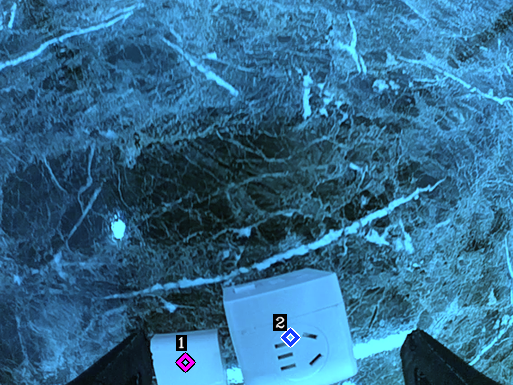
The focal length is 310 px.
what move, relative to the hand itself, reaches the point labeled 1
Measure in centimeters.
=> 5.4 to the left; 6.8 down; 3.8 forward
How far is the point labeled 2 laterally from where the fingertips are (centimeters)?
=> 0.5 to the right
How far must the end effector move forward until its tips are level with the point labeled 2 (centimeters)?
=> 3.5
